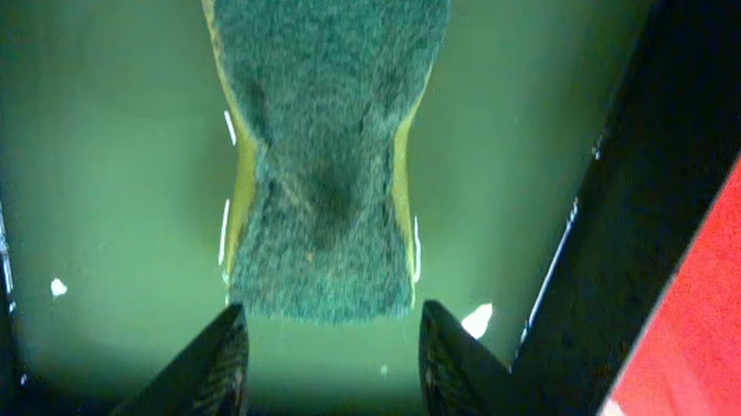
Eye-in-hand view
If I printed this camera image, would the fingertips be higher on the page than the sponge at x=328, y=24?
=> No
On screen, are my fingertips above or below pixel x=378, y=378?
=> Above
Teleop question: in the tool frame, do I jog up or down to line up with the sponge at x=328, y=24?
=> Up
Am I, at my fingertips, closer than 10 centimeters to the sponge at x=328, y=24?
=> Yes
